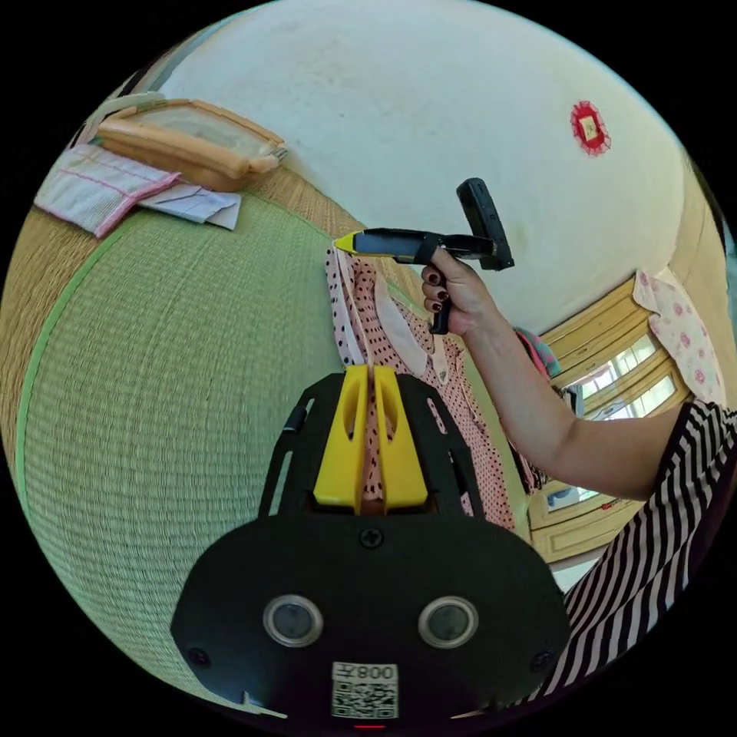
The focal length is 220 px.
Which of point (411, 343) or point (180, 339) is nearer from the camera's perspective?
point (180, 339)

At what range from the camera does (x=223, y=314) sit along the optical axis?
0.184 m

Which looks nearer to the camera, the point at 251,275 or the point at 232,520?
the point at 232,520

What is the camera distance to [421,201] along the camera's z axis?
0.627 m

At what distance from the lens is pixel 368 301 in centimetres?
40.4

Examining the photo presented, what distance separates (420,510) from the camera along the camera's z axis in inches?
2.44

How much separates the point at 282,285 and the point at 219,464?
22.6 cm

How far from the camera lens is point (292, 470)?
6.8cm

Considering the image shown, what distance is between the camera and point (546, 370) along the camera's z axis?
50.93 inches

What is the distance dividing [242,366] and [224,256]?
0.490 feet

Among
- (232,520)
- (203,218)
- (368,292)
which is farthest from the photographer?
(368,292)

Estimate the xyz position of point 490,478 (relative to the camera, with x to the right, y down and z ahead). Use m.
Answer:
(0.337, 0.287, 0.517)

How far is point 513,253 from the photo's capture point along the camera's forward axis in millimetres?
879

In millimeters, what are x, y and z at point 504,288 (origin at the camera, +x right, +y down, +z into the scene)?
(800, -529, 1095)

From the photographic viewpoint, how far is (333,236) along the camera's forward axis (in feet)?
1.443

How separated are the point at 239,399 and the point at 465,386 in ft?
2.122

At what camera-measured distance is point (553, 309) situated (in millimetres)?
1378

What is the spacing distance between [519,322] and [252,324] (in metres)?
1.815

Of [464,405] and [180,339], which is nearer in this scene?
[180,339]

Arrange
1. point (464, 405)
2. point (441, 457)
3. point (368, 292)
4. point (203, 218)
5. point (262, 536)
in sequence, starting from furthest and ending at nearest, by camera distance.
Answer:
1. point (464, 405)
2. point (368, 292)
3. point (203, 218)
4. point (441, 457)
5. point (262, 536)

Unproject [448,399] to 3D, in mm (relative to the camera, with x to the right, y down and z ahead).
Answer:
(192, 57, 518)

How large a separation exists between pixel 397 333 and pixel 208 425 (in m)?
0.373

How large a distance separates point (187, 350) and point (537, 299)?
5.936 ft
